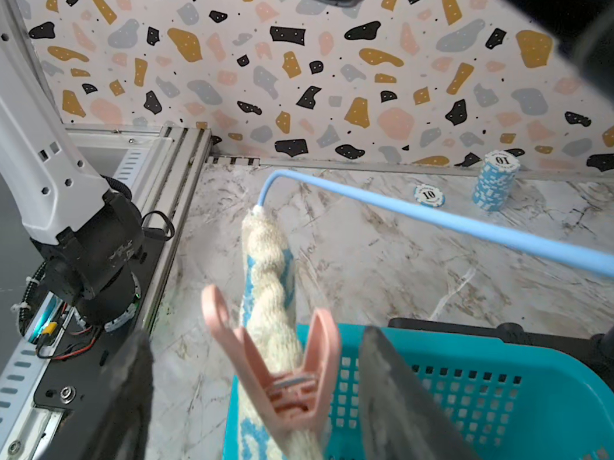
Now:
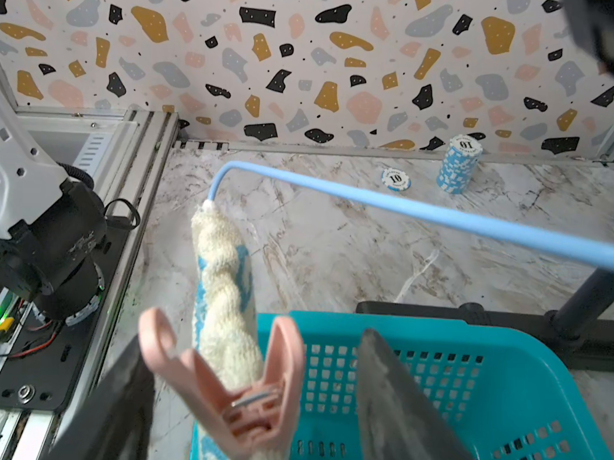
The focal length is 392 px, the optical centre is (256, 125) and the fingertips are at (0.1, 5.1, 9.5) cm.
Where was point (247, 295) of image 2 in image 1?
[290, 295]
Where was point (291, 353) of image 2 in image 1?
[329, 343]
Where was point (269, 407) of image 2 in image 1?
[306, 391]
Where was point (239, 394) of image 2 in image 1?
[281, 377]
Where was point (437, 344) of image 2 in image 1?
[471, 362]
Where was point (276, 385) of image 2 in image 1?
[313, 372]
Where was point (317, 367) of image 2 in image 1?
[348, 381]
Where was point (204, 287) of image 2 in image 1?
[252, 282]
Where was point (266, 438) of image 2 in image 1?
[303, 417]
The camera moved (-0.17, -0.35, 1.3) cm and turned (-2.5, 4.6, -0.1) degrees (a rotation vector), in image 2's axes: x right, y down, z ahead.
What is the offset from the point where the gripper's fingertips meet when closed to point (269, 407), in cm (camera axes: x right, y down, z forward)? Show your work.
Match in image 1: (306, 391)
Lens distortion: small
Corrected for the turn = (306, 391) rotated by (2.5, -4.6, 0.1) degrees = (273, 365)
Shift in y = 365 - 407 = -42 px
Pixels from centre = 365 - 125 = 240 px
Depth = (focal length * move down - pixels from centre * move ahead) / shift = (392 * (-0.35) - 240 * 1.3) / (-42) = (-137.2 - 312) / (-42) = -449.2 / (-42) = 10.7 cm
Right of the camera ~ 0.3 cm
Down from the camera ~ 7.2 cm
From the fingertips = (right, down, depth) - fingertips = (0.3, 7.2, 10.7) - (0.1, 5.1, 9.5) = (0.2, 2.1, 1.2) cm
Between the fingers? no
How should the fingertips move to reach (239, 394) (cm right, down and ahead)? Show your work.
Match in image 1: (281, 377)
Lens distortion: small
Corrected for the turn = (281, 377) rotated by (2.5, -4.6, 0.1) degrees = (249, 353)
Shift in y = 353 - 394 = -41 px
Pixels from centre = 353 - 125 = 228 px
Depth = (focal length * move down - pixels from centre * move ahead) / shift = (392 * (-0.35) - 228 * 1.3) / (-41) = (-137.2 - 296.4) / (-41) = -433.6 / (-41) = 10.6 cm
Right of the camera ~ -0.4 cm
Down from the camera ~ 6.8 cm
From the fingertips = (right, down, depth) - fingertips = (-0.4, 6.8, 10.6) - (0.1, 5.1, 9.5) = (-0.5, 1.7, 1.1) cm
Between the fingers? no
